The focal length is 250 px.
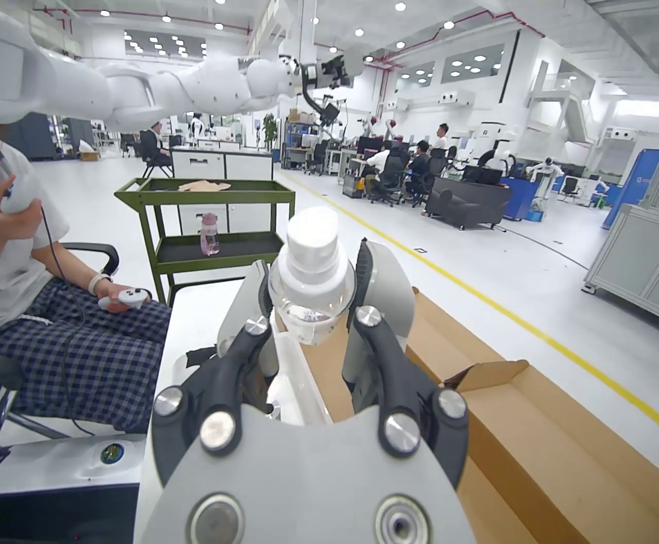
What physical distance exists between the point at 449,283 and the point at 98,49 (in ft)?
29.481

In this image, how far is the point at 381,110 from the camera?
5794mm

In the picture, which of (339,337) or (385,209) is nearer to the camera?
(339,337)

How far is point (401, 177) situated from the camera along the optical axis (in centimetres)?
420.3

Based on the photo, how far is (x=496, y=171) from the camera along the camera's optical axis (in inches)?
126.95

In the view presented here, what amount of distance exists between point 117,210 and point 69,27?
629.2cm

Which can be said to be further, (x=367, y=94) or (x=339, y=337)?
(x=367, y=94)

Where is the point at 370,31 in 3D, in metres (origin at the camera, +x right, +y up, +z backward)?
(1.130, 5.094, -5.189)

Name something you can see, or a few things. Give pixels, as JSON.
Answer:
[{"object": "clear bottle", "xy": [312, 293]}]

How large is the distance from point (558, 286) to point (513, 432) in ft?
8.531

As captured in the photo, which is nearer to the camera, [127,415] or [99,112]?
[99,112]

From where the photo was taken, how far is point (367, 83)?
18.941ft

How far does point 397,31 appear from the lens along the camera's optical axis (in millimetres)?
4908

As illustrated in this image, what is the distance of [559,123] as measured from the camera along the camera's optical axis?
11.601 ft

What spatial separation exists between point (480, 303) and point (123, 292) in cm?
207.0

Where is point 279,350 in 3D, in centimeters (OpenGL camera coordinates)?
(-7.6, -16.4, -45.2)

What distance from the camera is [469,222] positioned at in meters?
3.309

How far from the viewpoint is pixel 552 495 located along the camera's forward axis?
251mm
